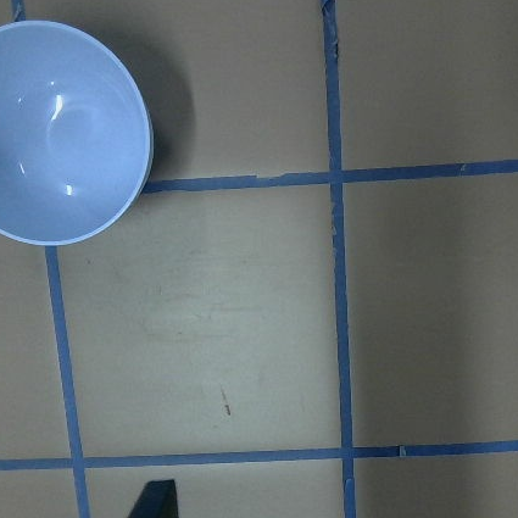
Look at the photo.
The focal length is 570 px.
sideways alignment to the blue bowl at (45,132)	left: 21.6 centimeters
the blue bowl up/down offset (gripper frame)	up: 14.6 centimeters
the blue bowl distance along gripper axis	30.0 centimeters
